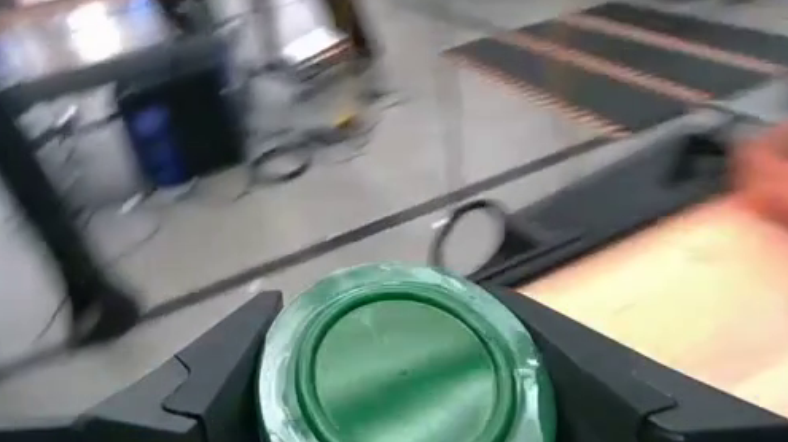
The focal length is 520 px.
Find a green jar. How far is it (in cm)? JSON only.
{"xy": [405, 387], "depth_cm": 7.5}
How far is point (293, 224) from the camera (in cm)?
204.0
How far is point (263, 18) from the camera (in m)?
2.955
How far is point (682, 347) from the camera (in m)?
0.404
